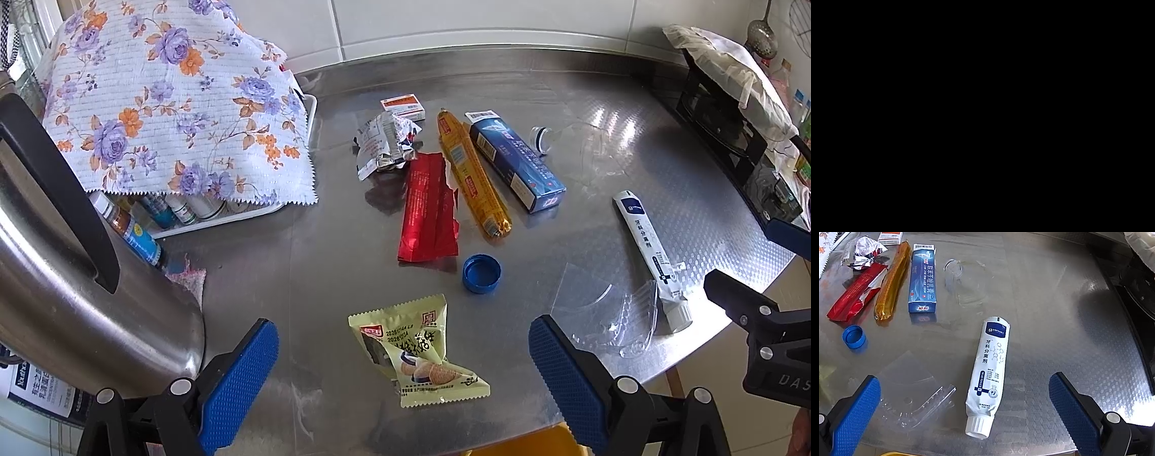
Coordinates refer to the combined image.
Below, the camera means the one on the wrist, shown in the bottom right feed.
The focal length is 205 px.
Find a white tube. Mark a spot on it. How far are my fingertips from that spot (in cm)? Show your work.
Where the fingertips would meet: at (967, 373), depth ≈ 12.9 cm
White tube: at (987, 374), depth ≈ 23.2 cm
Forward = object depth - fingertip depth = 23.2 - 12.9 = 10.3 cm
Right of the fingertips ≈ 2.5 cm
Down from the fingertips ≈ 3.0 cm
Total distance = √(forward² + right² + down²) = √(10.3² + 2.5² + 3.0²) = 11.0 cm
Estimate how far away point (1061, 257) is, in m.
0.447
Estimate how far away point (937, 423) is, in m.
0.203
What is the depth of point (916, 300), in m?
0.277
